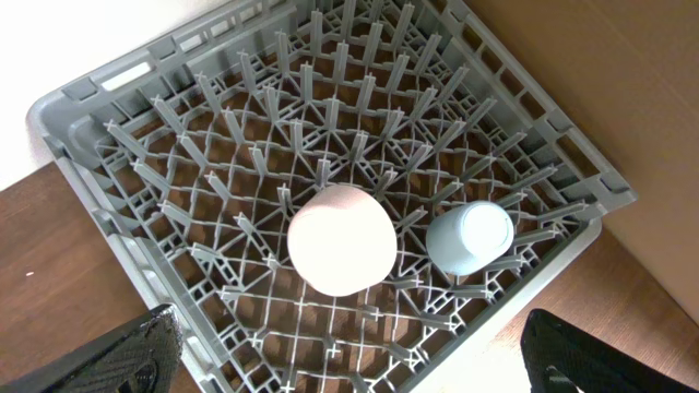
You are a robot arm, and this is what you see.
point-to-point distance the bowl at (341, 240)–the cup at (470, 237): 12.6 cm
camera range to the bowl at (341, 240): 35.8 cm
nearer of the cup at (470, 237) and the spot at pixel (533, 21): the cup at (470, 237)
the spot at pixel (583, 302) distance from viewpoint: 47.2 cm
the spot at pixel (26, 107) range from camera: 36.3 cm
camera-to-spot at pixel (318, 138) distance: 47.6 cm
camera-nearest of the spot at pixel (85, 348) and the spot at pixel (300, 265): the spot at pixel (85, 348)
